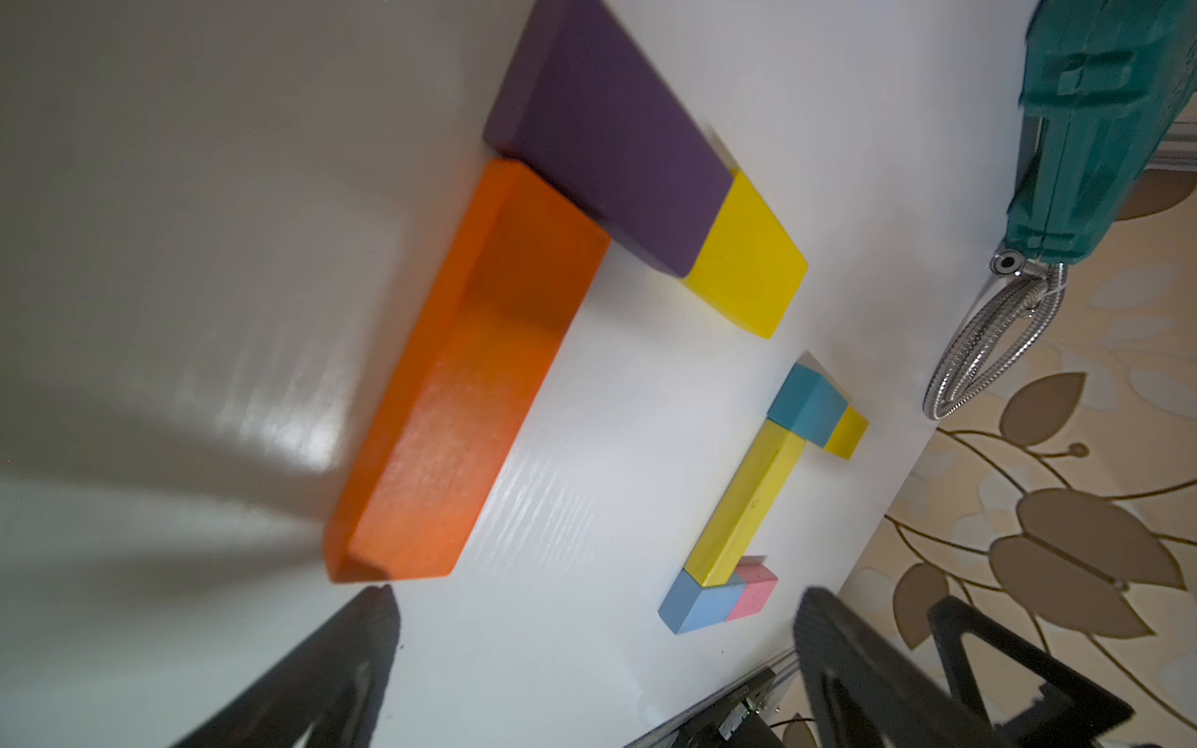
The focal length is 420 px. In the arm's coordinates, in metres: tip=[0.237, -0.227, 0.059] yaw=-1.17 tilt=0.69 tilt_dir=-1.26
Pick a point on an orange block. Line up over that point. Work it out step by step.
Orange block: pixel (525, 255)
Going straight down, the gripper lands at: (503, 493)
Offset right in the image ≈ 0.007 m
Offset up in the image ≈ 0.068 m
Image right, in the arm's axes = (cos(yaw), sin(yaw)) = (cos(-1.17), sin(-1.17)) = (0.390, -0.921)
Image up, in the arm's axes = (-sin(yaw), cos(yaw)) = (0.921, 0.390)
Move = offset right × image right + offset up × image up = 0.007 × (0.390, -0.921) + 0.068 × (0.921, 0.390) = (0.065, 0.020) m
Goal = tip + move = (0.237, -0.227) + (0.065, 0.020) = (0.302, -0.207) m
Length of the move = √(0.065² + 0.020²) = 0.068 m
Lined up before the move (within 0.02 m)? 0.068 ≥ 0.02, so no
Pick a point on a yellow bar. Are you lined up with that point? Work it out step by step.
Yellow bar: pixel (775, 450)
Going straight down, the gripper lands at: (503, 493)
Offset right in the image ≈ 0.137 m
Offset up in the image ≈ -0.047 m (measured parallel to the ground, though from here the point appears above the landing spot)
Image right, in the arm's axes = (cos(yaw), sin(yaw)) = (cos(-1.17), sin(-1.17)) = (0.390, -0.921)
Image up, in the arm's axes = (-sin(yaw), cos(yaw)) = (0.921, 0.390)
Move = offset right × image right + offset up × image up = 0.137 × (0.390, -0.921) + (-0.047) × (0.921, 0.390) = (0.010, -0.145) m
Goal = tip + move = (0.237, -0.227) + (0.010, -0.145) = (0.247, -0.372) m
Length of the move = √(0.010² + (-0.145)²) = 0.145 m
Lined up (within 0.02 m)? 0.145 ≥ 0.02, so no
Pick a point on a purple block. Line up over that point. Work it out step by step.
Purple block: pixel (588, 118)
Going straight down, the gripper lands at: (503, 493)
Offset right in the image ≈ 0.022 m
Offset up in the image ≈ 0.091 m
Image right, in the arm's axes = (cos(yaw), sin(yaw)) = (cos(-1.17), sin(-1.17)) = (0.390, -0.921)
Image up, in the arm's axes = (-sin(yaw), cos(yaw)) = (0.921, 0.390)
Move = offset right × image right + offset up × image up = 0.022 × (0.390, -0.921) + 0.091 × (0.921, 0.390) = (0.092, 0.015) m
Goal = tip + move = (0.237, -0.227) + (0.092, 0.015) = (0.329, -0.212) m
Length of the move = √(0.092² + 0.015²) = 0.093 m
Lined up before the move (within 0.02 m)? 0.093 ≥ 0.02, so no
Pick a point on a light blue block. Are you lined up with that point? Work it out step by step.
Light blue block: pixel (808, 406)
Going straight down, the gripper lands at: (503, 493)
Offset right in the image ≈ 0.154 m
Offset up in the image ≈ -0.027 m (measured parallel to the ground, though from here the point appears above the landing spot)
Image right, in the arm's axes = (cos(yaw), sin(yaw)) = (cos(-1.17), sin(-1.17)) = (0.390, -0.921)
Image up, in the arm's axes = (-sin(yaw), cos(yaw)) = (0.921, 0.390)
Move = offset right × image right + offset up × image up = 0.154 × (0.390, -0.921) + (-0.027) × (0.921, 0.390) = (0.035, -0.152) m
Goal = tip + move = (0.237, -0.227) + (0.035, -0.152) = (0.272, -0.379) m
Length of the move = √(0.035² + (-0.152)²) = 0.156 m
Lined up (within 0.02 m)? 0.156 ≥ 0.02, so no
